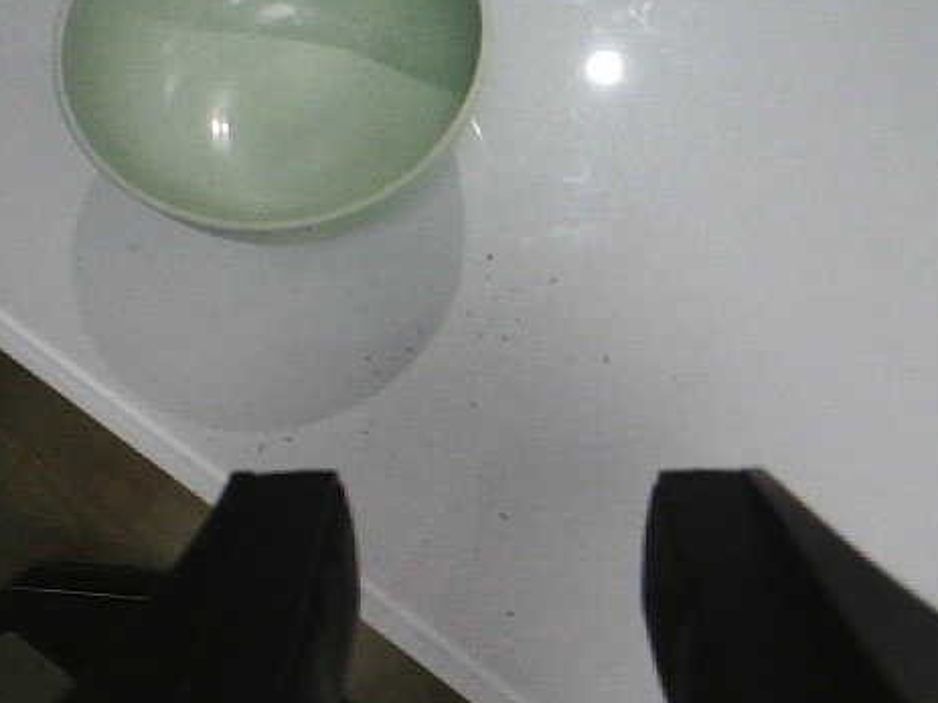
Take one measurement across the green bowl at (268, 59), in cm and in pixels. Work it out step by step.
Actual size ≈ 12.9 cm
Opposite edges: (57, 46), (483, 46)
Size in the image = 483 − 57 = 426 px
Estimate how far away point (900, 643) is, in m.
0.08
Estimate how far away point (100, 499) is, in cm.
107.9
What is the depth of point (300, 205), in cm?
34.7
